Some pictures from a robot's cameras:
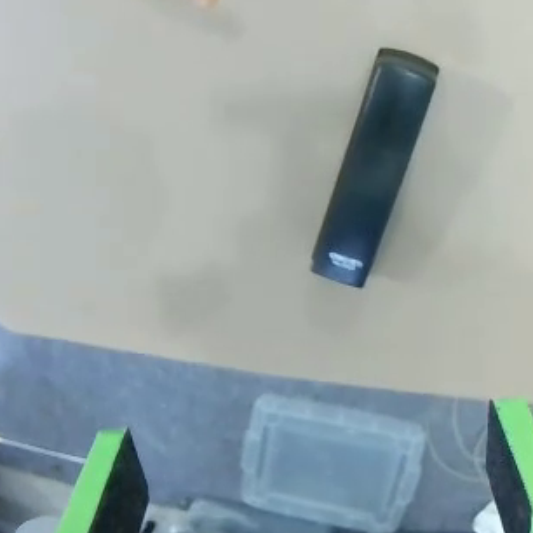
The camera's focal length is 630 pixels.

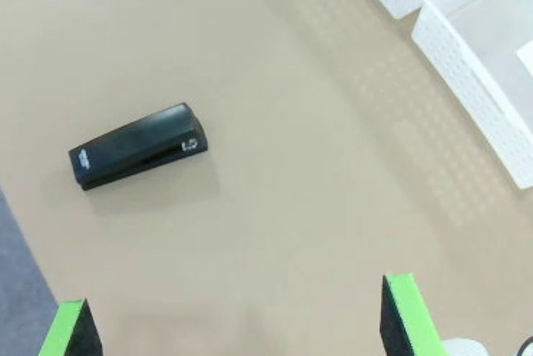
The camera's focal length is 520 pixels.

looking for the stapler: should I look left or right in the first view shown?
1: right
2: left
1

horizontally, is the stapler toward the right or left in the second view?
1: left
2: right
1

